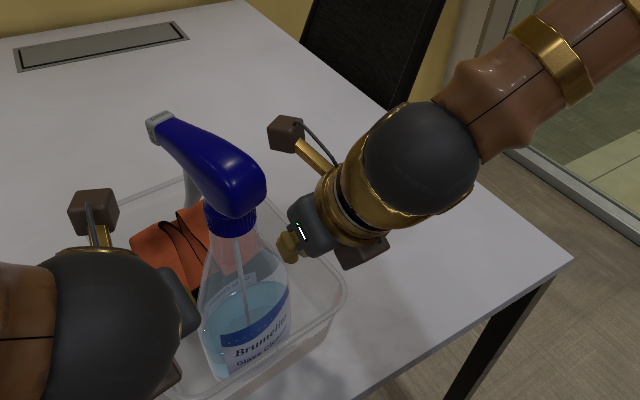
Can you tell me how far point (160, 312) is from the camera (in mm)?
171

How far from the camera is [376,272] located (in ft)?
1.96

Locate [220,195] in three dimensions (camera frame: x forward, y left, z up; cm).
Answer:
(25.0, 5.8, 0.3)

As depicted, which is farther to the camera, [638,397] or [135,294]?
[638,397]

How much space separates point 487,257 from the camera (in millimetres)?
624

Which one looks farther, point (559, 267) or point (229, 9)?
point (229, 9)

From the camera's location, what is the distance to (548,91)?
225 millimetres

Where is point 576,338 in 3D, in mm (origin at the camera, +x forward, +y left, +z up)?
(1362, -820, -443)

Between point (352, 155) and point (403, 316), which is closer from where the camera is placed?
point (352, 155)

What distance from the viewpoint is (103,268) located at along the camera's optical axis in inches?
6.50

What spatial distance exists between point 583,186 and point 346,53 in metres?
1.34

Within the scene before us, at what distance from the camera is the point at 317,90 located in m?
0.95

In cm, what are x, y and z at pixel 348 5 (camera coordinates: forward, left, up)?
(105.5, -7.1, 48.2)

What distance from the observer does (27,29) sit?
1119mm

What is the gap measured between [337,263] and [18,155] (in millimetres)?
603

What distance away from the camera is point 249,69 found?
1015mm

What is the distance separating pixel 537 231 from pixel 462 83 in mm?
510

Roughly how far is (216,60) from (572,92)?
94.7 centimetres

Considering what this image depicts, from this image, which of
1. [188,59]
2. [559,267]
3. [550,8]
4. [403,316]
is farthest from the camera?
[188,59]

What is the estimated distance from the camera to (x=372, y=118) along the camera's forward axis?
880 mm

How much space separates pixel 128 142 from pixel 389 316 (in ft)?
1.87

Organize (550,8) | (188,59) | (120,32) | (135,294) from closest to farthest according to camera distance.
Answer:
(135,294) < (550,8) < (188,59) < (120,32)

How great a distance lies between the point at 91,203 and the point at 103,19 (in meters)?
1.15
